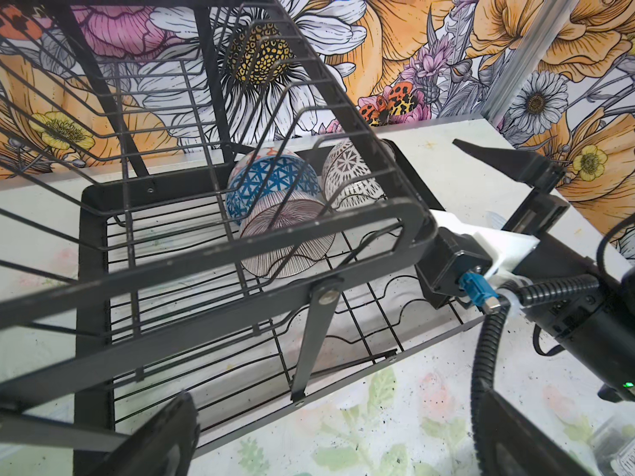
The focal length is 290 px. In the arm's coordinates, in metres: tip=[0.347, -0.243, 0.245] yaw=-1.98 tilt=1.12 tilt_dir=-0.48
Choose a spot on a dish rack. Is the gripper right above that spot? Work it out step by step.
Dish rack: at (204, 261)
Going straight down, the gripper lands at: (298, 455)
Error right in the picture ~ -0.037 m
Error up in the picture ~ 0.021 m
Picture right, in the arm's axes = (cos(yaw), sin(yaw)) = (cos(-1.98), sin(-1.98)) = (-0.398, -0.917)
Picture up, in the arm's axes = (-sin(yaw), cos(yaw)) = (0.917, -0.398)
Move = error right * picture right + error up * picture up = -0.037 * (-0.398, -0.917) + 0.021 * (0.917, -0.398) = (0.034, 0.026) m
Goal = tip + move = (0.347, -0.243) + (0.034, 0.026) = (0.381, -0.217) m
Length of the move = sqrt(0.034**2 + 0.026**2) = 0.043 m
Lined up (within 0.02 m)? 0.043 >= 0.02, so no
